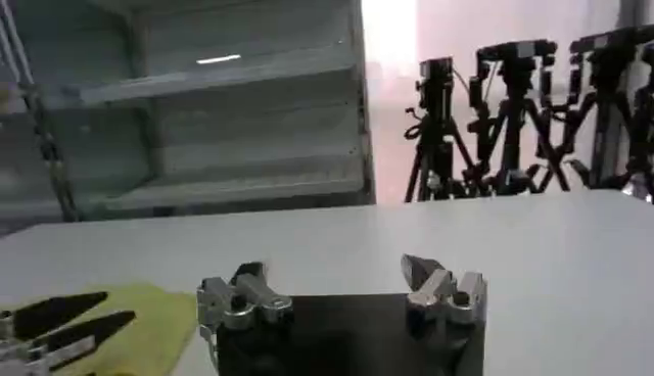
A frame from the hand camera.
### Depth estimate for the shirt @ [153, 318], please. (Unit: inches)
14.5 inches

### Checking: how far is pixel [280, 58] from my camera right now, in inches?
52.4 inches

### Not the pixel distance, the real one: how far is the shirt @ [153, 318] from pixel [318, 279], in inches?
7.4 inches

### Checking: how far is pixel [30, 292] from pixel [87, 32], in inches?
43.2 inches

